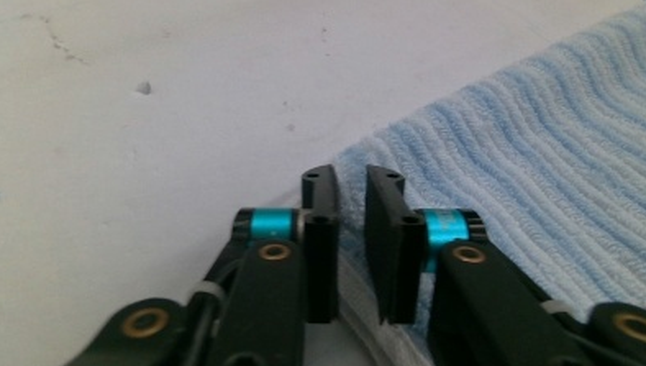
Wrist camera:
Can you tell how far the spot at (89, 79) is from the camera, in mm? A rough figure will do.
Depth: 133 mm.
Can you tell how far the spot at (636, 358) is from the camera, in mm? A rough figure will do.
Depth: 50 mm.
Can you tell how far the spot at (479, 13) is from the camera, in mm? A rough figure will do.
Depth: 194 mm.
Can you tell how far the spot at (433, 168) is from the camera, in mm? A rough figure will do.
Depth: 113 mm.
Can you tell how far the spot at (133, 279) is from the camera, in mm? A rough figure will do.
Depth: 97 mm.
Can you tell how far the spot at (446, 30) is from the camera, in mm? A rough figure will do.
Depth: 182 mm.
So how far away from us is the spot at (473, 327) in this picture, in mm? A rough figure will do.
Maybe 56 mm.
